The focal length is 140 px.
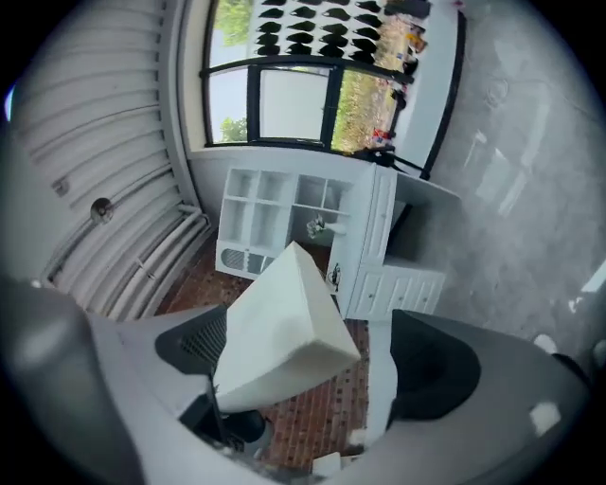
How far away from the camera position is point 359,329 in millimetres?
1139

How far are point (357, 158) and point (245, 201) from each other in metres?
1.176

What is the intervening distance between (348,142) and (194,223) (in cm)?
207.4

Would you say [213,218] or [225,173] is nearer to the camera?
[225,173]

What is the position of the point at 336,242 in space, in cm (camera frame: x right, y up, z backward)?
(29.5, -2.1, -129.6)

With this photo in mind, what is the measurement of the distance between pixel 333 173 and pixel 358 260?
2.916 ft

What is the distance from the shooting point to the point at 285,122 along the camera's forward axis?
1281 mm

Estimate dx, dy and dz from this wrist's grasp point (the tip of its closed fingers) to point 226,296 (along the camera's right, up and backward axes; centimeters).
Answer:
(-76.2, -49.5, -115.4)

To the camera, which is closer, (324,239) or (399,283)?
(399,283)

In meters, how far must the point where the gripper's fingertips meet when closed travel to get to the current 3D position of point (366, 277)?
0.792

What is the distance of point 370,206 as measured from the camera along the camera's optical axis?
74.6cm

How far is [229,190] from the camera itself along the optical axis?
1181mm

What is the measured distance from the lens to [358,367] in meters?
0.896

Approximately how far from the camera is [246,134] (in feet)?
4.471

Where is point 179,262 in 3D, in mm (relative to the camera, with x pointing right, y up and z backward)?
(-1428, -254, -1316)

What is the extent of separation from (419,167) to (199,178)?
242.5 centimetres

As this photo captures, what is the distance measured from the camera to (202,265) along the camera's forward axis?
1.469 m

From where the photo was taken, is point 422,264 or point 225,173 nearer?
point 422,264

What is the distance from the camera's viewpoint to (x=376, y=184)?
2.397ft

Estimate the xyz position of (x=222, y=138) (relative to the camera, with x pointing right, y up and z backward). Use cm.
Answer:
(-101.6, 127.1, -141.6)

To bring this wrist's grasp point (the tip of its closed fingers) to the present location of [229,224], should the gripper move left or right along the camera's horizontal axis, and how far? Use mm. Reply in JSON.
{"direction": "left", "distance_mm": 722}

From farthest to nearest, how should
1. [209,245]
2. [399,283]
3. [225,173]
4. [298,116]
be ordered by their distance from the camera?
[209,245] > [225,173] > [298,116] > [399,283]

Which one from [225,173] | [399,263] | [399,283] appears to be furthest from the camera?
[225,173]

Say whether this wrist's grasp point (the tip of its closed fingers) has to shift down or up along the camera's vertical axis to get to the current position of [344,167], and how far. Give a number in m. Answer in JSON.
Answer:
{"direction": "up", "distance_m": 0.737}

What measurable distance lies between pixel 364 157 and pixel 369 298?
126.5 centimetres

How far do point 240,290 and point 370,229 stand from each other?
129.1 centimetres

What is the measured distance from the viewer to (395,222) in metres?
1.470
